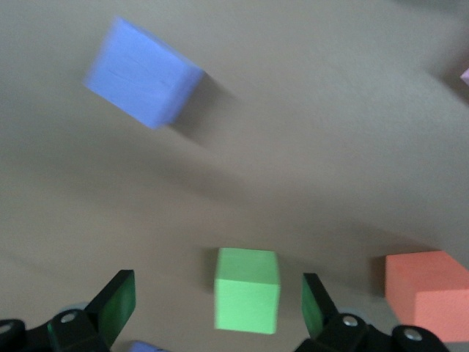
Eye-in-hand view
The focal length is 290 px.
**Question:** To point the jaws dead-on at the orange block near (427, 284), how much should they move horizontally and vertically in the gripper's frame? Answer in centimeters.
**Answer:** It's 18.4 centimeters right and 4.2 centimeters down in the gripper's frame.

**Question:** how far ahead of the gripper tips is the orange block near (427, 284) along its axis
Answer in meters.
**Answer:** The orange block near (427, 284) is 0.090 meters ahead.

